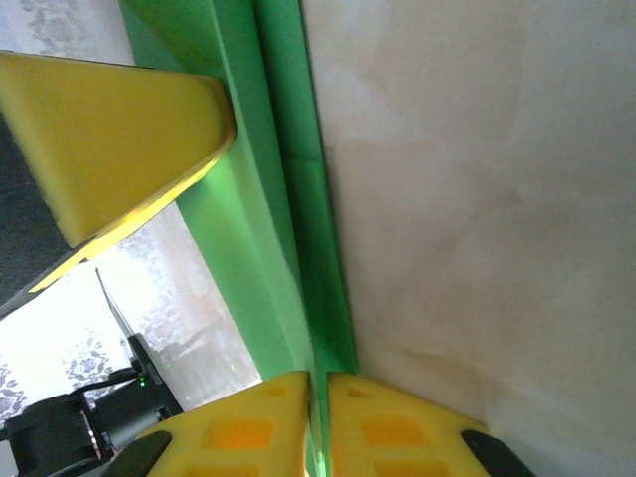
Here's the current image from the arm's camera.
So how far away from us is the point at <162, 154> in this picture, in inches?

3.1 in

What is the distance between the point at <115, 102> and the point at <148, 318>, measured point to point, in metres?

0.316 m

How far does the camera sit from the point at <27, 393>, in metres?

0.655 m

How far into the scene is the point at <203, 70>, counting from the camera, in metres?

0.096 m

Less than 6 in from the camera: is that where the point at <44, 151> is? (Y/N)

Y

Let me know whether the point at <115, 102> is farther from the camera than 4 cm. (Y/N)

Y

